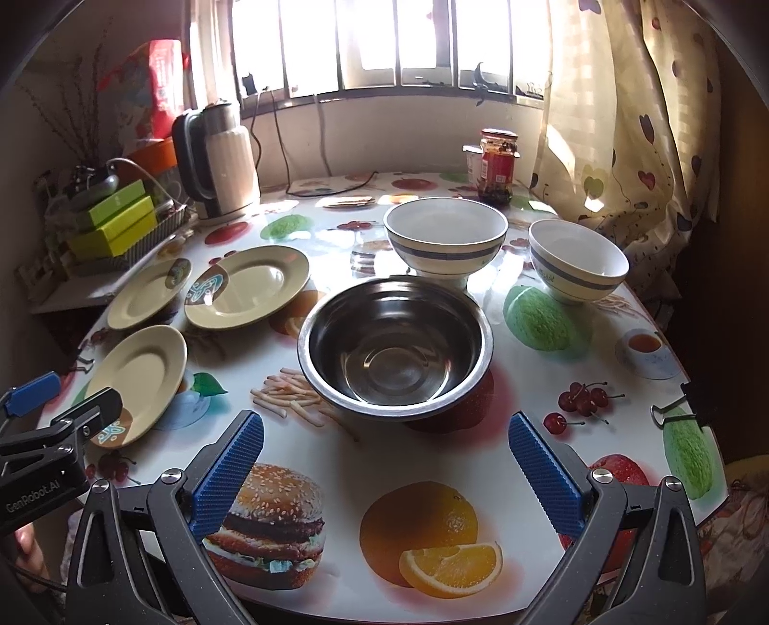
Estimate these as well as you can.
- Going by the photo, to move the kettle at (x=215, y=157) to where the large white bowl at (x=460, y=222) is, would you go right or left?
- right
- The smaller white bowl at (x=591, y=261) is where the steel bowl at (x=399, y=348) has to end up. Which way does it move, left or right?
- right
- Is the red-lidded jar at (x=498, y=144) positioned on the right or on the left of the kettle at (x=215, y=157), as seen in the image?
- right
